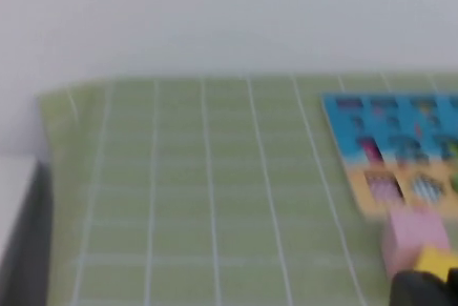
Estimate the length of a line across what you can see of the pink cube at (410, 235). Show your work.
Actual span: about 4.3 cm
Opposite edges: (382, 247), (441, 223)
Span in the image = sqrt((441 - 382)^2 + (247 - 223)^2) = 64 px
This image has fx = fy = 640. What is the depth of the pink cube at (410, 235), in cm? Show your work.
Depth = focal length * actual span / span in the image = 640 * 4.3 / 64 = 43.0 cm
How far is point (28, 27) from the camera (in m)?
0.653
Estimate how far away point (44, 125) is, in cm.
66.5
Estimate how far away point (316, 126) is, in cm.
59.7
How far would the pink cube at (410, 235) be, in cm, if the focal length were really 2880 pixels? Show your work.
Depth = focal length * actual span / span in the image = 2880 * 4.3 / 64 = 193.5 cm
